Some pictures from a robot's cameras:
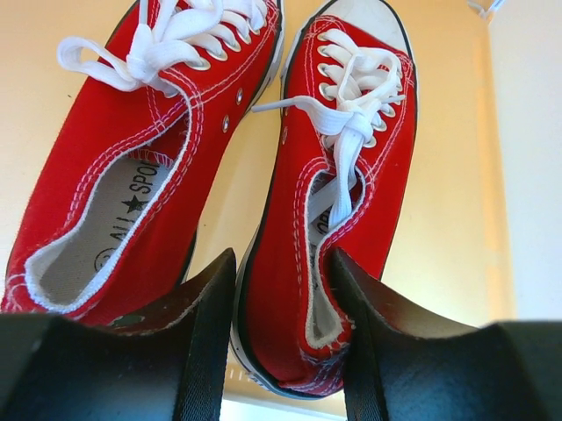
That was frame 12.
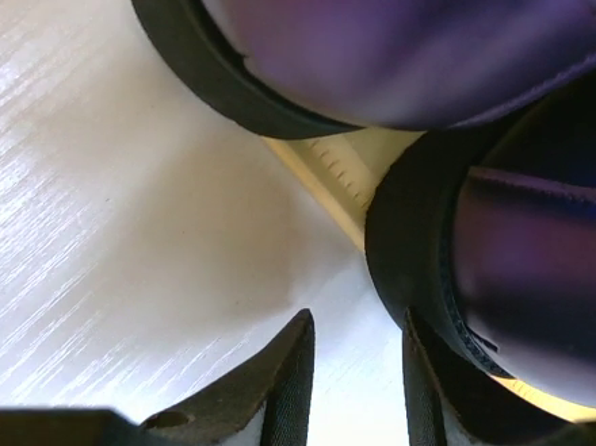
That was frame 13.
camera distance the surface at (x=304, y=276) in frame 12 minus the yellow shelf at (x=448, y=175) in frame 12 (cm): -10.5
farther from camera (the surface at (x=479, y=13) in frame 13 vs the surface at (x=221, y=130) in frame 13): surface at (x=221, y=130) in frame 13
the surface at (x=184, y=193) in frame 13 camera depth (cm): 14.2
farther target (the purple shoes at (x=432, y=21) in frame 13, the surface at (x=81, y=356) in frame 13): surface at (x=81, y=356) in frame 13
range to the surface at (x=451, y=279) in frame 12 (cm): 19.2
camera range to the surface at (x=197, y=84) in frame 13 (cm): 12.5
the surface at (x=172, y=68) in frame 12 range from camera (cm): 13.0
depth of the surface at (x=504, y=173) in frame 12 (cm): 24.1
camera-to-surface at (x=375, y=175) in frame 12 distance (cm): 14.9
